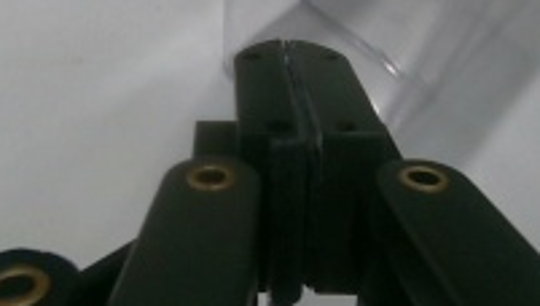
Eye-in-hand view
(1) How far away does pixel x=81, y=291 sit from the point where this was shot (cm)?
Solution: Maybe 6.6 centimetres.
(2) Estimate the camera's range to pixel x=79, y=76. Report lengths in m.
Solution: It's roughly 0.187 metres from the lens.
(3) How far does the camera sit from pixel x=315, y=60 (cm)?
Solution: Its depth is about 11.8 centimetres.
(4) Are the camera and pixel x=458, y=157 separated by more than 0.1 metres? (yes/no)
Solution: Yes
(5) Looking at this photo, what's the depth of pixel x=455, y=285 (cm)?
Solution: Roughly 6.3 centimetres from the viewpoint.
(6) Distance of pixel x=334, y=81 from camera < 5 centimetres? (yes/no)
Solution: No
